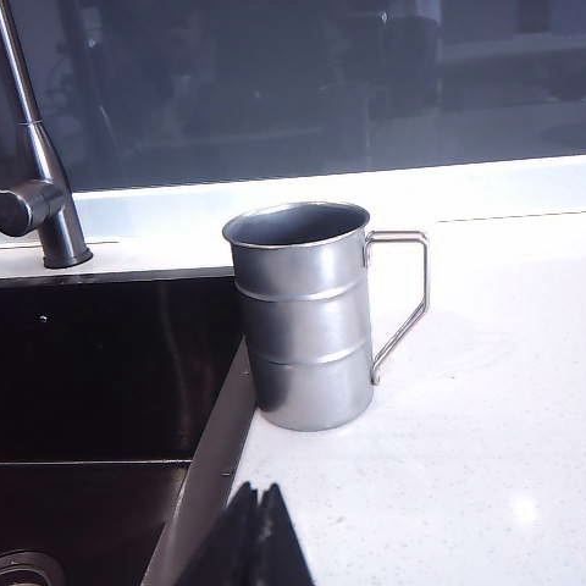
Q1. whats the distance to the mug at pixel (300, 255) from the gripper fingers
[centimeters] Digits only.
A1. 14.7

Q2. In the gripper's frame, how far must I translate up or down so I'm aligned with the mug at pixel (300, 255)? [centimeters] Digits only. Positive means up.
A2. -2.7

